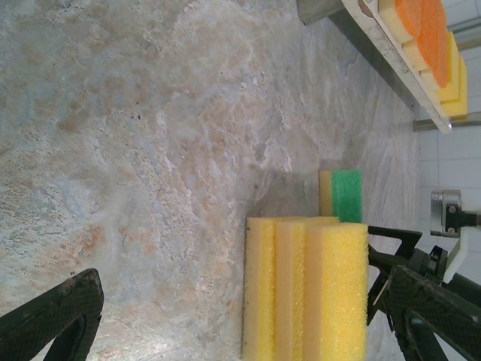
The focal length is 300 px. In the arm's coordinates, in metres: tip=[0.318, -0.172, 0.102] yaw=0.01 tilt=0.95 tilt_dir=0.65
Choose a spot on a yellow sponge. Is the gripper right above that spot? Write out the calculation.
Yellow sponge: pixel (259, 277)
Where the gripper would land: (112, 247)
Offset right in the picture: about 0.105 m
Offset up in the picture: about -0.036 m
Picture right, in the arm's axes = (cos(yaw), sin(yaw)) = (cos(0.01), sin(0.01)) = (1.000, 0.010)
Picture up, in the arm's axes = (-sin(yaw), cos(yaw)) = (-0.010, 1.000)
Move = offset right * picture right + offset up * picture up = 0.105 * (1.000, 0.010) + (-0.036) * (-0.010, 1.000) = (0.105, -0.035) m
Target = tip + move = (0.318, -0.172) + (0.105, -0.035) = (0.423, -0.207) m
Length of the move = sqrt(0.105^2 + (-0.035)^2) = 0.111 m
Lined up (within 0.02 m)? 0.111 >= 0.02, so no
